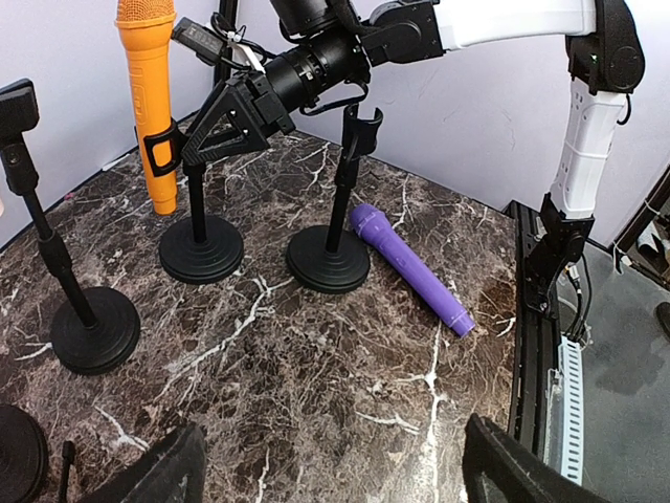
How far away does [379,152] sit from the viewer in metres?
0.770

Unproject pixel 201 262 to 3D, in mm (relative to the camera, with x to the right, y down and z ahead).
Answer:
(-152, 12, 421)

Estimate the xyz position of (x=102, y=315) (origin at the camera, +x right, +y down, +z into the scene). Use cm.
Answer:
(-24.3, 6.8, 33.5)

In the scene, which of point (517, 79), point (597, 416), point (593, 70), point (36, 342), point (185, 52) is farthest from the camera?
point (185, 52)

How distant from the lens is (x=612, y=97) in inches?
11.38

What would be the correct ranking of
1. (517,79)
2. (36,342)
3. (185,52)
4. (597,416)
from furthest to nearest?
(185,52) > (517,79) > (597,416) > (36,342)

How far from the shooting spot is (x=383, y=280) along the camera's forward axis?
1.569 ft

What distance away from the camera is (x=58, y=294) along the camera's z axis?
0.356 meters

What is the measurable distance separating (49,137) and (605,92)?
0.748m

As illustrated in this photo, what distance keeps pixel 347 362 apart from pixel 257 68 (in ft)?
1.025

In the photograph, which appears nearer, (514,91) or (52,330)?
(52,330)

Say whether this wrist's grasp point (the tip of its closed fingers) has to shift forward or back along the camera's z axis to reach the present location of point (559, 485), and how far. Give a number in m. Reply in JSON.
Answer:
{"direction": "back", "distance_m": 0.041}

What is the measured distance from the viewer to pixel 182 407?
311 millimetres

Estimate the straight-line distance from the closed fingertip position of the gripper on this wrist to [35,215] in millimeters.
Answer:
269

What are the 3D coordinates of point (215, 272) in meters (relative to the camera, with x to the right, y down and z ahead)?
(-0.134, 0.024, 0.420)

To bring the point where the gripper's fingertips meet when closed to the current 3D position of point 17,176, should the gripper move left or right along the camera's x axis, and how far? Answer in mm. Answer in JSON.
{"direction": "left", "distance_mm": 215}

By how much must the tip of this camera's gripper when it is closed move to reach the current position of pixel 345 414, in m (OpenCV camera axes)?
(0.018, 0.110, 0.248)

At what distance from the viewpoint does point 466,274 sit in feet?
1.693

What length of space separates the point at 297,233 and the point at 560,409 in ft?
1.411

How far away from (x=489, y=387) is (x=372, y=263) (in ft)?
0.750

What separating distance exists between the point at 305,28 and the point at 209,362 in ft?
1.133

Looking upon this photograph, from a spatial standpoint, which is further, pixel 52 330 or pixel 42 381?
pixel 52 330

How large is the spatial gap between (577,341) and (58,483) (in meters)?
0.690

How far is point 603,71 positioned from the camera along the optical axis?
0.266 meters

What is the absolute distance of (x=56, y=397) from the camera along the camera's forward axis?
0.276 m

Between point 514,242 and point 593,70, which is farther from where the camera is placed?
point 514,242

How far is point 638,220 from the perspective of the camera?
1.949 feet
